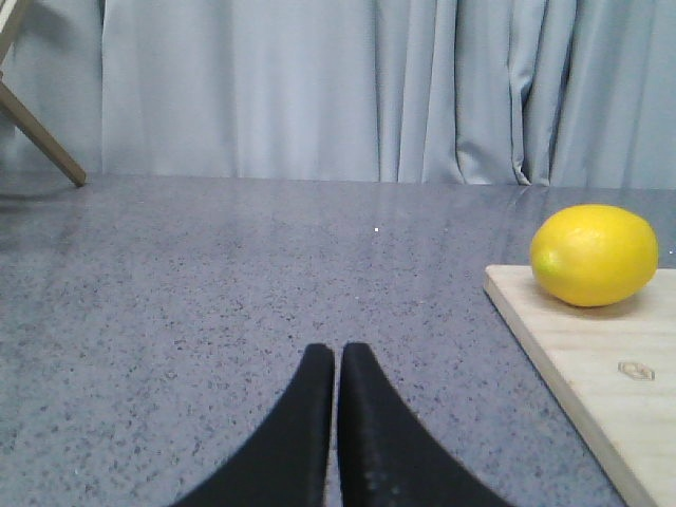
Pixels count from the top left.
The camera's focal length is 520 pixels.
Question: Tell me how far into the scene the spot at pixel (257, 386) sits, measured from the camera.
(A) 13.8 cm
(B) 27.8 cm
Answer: (B)

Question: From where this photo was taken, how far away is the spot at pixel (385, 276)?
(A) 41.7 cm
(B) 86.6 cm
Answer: (A)

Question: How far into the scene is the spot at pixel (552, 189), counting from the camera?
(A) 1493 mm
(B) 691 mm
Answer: (B)

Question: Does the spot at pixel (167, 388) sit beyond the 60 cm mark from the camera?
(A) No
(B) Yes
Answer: (A)

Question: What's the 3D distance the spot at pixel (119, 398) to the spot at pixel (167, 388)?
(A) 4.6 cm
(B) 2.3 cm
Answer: (B)

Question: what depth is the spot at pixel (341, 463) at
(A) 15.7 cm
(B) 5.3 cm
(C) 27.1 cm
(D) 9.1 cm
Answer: (D)

